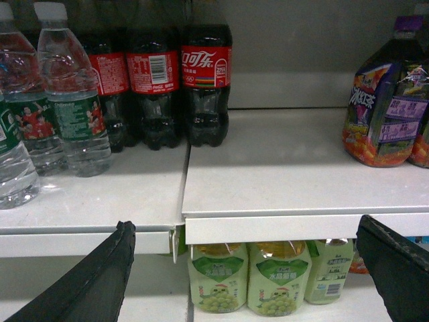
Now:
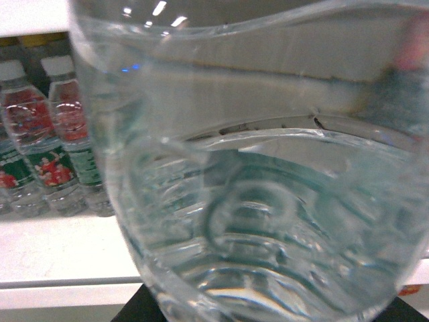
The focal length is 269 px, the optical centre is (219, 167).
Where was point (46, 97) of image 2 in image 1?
[34, 44]
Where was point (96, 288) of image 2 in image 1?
[76, 237]
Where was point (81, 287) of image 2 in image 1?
[60, 236]
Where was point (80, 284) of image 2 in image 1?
[58, 233]
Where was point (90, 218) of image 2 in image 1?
[69, 178]
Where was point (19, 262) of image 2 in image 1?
out of view
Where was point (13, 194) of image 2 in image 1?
out of view
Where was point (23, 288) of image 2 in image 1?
out of view
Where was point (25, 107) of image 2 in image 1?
[10, 51]
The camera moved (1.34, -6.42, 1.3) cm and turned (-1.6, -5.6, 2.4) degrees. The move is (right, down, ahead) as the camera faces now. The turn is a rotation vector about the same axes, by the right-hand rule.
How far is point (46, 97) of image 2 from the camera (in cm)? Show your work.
Same point in image 1: (34, 44)
Lens distortion: small
Without the rotation = (34, 44) rotated by (1.6, 5.6, -2.4) degrees = (64, 50)
Disparity in y = 50 - 97 = -47 px
Pixels from centre = 50 - 167 = -117 px
Depth = (focal length · move down - pixels from centre · move ahead) / disparity = (269 · (-6.42) - (-117) · 1.3) / (-47) = (-1726.98 - (-152.1)) / (-47) = -1574.88 / (-47) = 33.5 cm
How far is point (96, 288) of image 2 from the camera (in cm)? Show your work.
Same point in image 1: (76, 237)
Lens distortion: small
Without the rotation = (76, 237) rotated by (1.6, 5.6, -2.4) degrees = (112, 231)
Disparity in y = 231 - 288 = -57 px
Pixels from centre = 231 - 167 = 64 px
Depth = (focal length · move down - pixels from centre · move ahead) / disparity = (269 · (-6.42) - 64 · 1.3) / (-57) = (-1726.98 - 83.2) / (-57) = -1810.18 / (-57) = 31.8 cm
